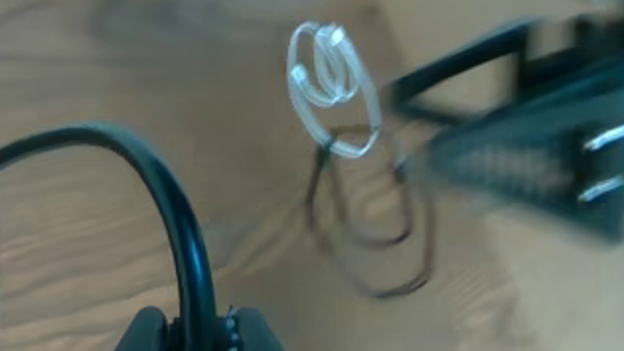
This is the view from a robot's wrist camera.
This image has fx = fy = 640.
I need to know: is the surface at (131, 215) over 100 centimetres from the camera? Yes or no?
no

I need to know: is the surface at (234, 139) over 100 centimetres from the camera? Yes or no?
no

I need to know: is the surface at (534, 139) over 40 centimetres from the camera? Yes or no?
no

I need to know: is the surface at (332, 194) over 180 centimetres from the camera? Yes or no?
no

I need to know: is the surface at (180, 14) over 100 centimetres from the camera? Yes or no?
no

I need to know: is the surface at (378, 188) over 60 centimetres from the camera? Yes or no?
yes

